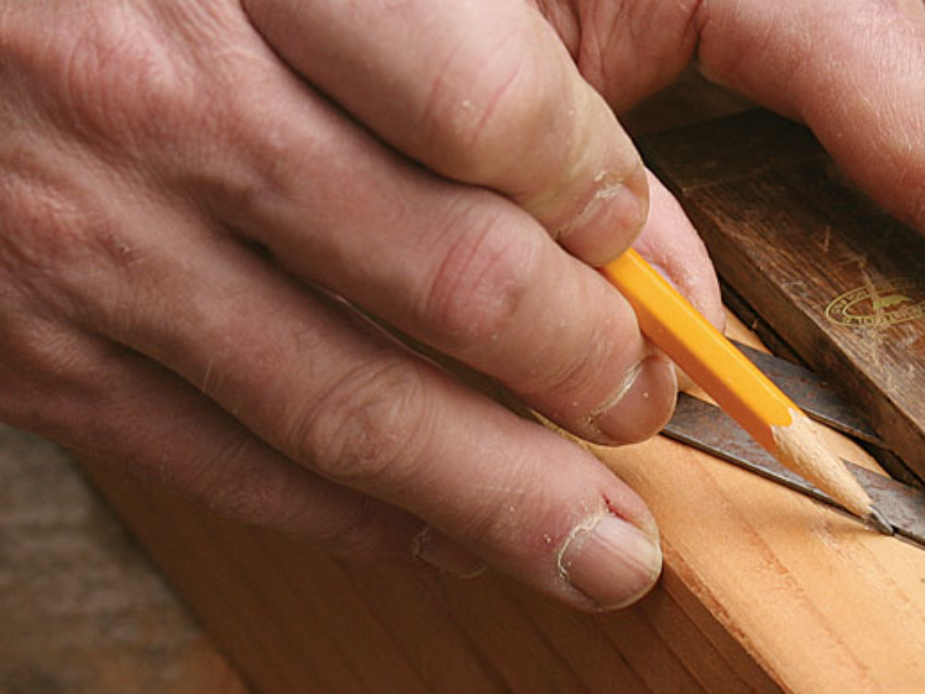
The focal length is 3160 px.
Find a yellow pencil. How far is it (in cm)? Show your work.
Pixel: (736, 383)
Endpoints: (611, 263), (881, 526)
Span in the image = sqrt((881 - 611)^2 + (526 - 263)^2) = 377 px
Real span ≈ 5.6 cm
Distance from the camera = focal length * real span / span in the image = 3160 * 5.6 / 377 = 46.9 cm
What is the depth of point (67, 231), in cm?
45.6
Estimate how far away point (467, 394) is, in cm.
47.5
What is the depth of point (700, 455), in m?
0.487
